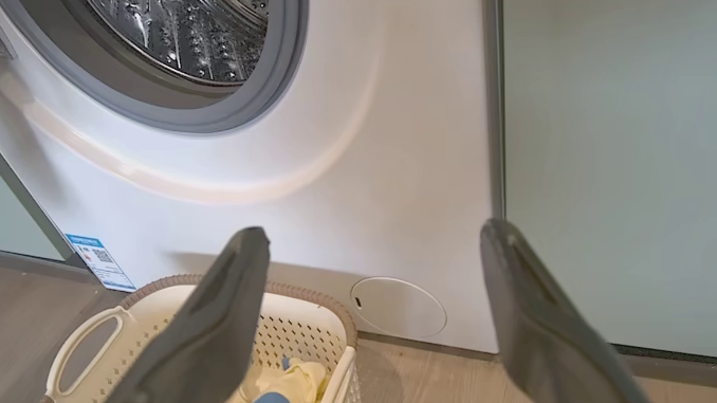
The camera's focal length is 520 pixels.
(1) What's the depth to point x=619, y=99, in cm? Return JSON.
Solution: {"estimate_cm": 34.7}
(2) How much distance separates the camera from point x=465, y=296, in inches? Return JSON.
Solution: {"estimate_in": 21.3}
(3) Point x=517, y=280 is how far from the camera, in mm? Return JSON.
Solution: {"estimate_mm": 88}
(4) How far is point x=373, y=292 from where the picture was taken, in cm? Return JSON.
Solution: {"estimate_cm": 58.7}
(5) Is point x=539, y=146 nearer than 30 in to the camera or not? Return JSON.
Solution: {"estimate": true}
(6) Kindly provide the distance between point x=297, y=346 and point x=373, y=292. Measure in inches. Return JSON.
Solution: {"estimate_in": 4.3}
